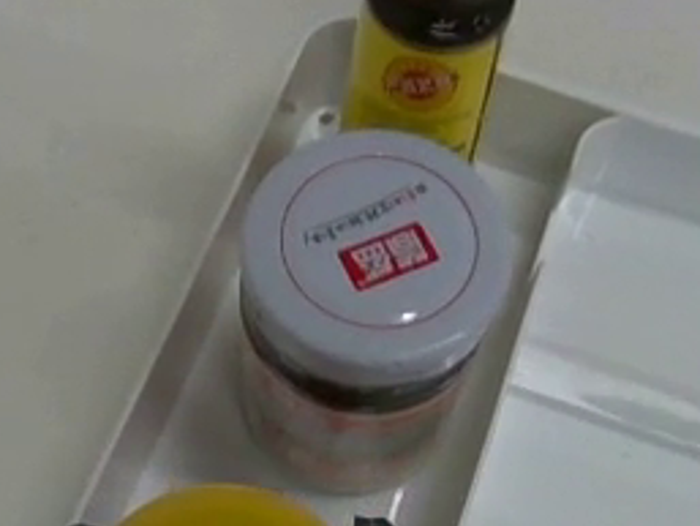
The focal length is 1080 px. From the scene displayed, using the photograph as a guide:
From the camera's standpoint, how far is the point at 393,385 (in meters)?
0.242

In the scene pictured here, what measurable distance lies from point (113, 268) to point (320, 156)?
11.7cm

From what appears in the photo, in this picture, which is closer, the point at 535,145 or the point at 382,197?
the point at 382,197

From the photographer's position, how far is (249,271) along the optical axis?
0.240 metres

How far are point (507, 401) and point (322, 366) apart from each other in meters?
0.108

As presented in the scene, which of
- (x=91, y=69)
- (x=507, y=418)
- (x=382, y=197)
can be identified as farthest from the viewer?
(x=91, y=69)

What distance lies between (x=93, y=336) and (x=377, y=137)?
0.126 meters

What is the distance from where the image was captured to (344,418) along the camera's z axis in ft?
0.845

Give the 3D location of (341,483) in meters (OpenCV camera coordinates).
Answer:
(-0.002, 0.063, 0.300)

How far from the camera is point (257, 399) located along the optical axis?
0.921 ft

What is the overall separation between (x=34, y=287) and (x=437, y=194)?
15.2 cm

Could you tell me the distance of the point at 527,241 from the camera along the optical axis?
14.10 inches

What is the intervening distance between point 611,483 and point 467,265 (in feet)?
0.369

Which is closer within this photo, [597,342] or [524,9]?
[597,342]

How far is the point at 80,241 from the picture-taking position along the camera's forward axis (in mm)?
350

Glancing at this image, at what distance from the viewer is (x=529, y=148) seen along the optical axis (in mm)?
362

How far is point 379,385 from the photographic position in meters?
0.241

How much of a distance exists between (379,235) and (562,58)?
7.19 inches

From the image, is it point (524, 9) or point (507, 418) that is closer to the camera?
point (507, 418)

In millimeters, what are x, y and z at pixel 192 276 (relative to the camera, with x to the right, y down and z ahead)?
(-48, 5, 325)

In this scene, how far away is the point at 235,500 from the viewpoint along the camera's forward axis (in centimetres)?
11.7

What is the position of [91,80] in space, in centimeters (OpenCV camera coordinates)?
(-9.1, -6.3, 38.2)

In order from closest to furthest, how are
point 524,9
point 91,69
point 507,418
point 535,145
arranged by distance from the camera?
1. point 507,418
2. point 535,145
3. point 91,69
4. point 524,9
